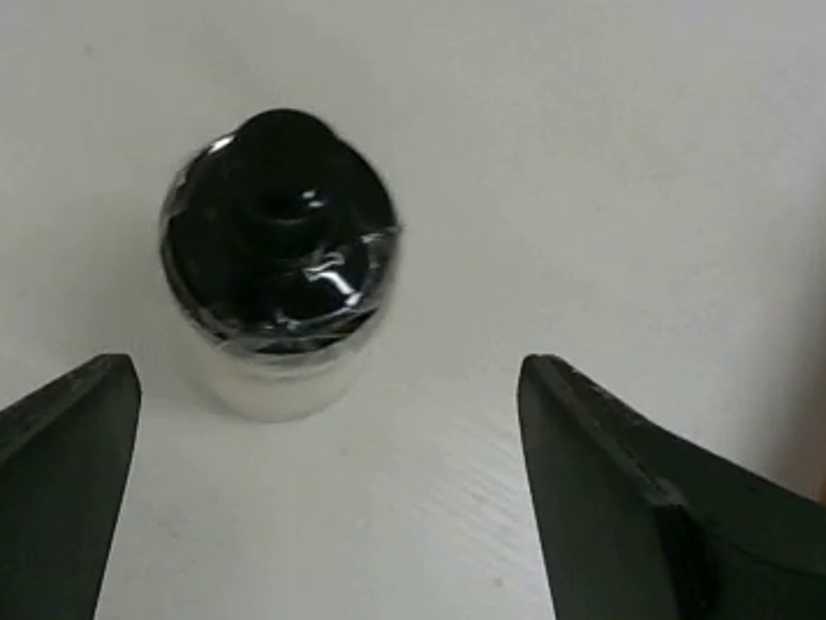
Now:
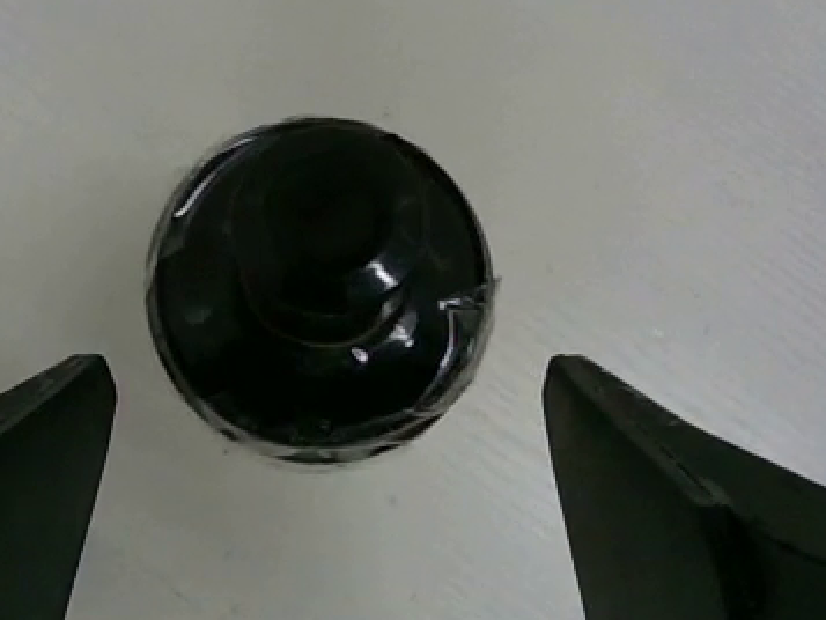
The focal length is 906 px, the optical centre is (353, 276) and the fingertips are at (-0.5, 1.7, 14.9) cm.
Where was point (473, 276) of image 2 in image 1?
[384, 221]
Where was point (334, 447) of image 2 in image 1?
[295, 338]
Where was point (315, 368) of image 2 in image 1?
[280, 280]
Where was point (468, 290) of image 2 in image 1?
[381, 229]
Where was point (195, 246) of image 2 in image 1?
[195, 205]
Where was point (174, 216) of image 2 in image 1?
[179, 186]
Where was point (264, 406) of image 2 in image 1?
[246, 309]
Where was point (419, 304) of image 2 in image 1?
[349, 241]
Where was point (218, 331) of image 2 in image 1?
[214, 263]
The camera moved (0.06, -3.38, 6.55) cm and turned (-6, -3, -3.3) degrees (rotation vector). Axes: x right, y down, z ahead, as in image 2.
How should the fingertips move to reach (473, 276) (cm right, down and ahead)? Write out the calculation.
Same point in image 1: (384, 221)
Lens distortion: small
With the camera's turn undone = (384, 221) rotated by (6, 3, 3.3) degrees = (438, 128)
Disparity in y = 128 - 276 = -148 px
Pixels from centre = 128 - 276 = -148 px
Depth = (focal length * move down - pixels from centre * move ahead) / disparity = (906 * (-3.38) - (-148) * 6.55) / (-148) = (-3062.28 - (-969.4)) / (-148) = -2092.88 / (-148) = 14.1 cm
Right of the camera = (x - centre x) * depth / focal length = (473 - 353) * 14.1 / 906 = 1.9 cm
Down from the camera = (y - centre y) * depth / focal length = (276 - 276) * 14.1 / 906 = 0.0 cm
Offset = (right, down, depth) - fingertips = (1.9, 0.0, 14.1) - (-0.5, 1.7, 14.9) = (2.4, -1.7, -0.8) cm
Would the fingertips close on that exact spot? maybe
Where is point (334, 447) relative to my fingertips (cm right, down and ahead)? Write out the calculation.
Same point in image 1: (295, 338)
Lens distortion: small
With the camera's turn undone = (295, 338) rotated by (6, 3, 3.3) degrees = (342, 241)
Disparity in y = 241 - 447 = -206 px
Pixels from centre = 241 - 276 = -35 px
Depth = (focal length * move down - pixels from centre * move ahead) / disparity = (906 * (-3.38) - (-35) * 6.55) / (-206) = (-3062.28 - (-229.25)) / (-206) = -2833.03 / (-206) = 13.8 cm
Right of the camera = (x - centre x) * depth / focal length = (334 - 353) * 13.8 / 906 = -0.3 cm
Down from the camera = (y - centre y) * depth / focal length = (447 - 276) * 13.8 / 906 = 2.6 cm
Offset = (right, down, depth) - fingertips = (-0.3, 2.6, 13.8) - (-0.5, 1.7, 14.9) = (0.2, 0.9, -1.1) cm
Would the fingertips close on that exact spot? yes
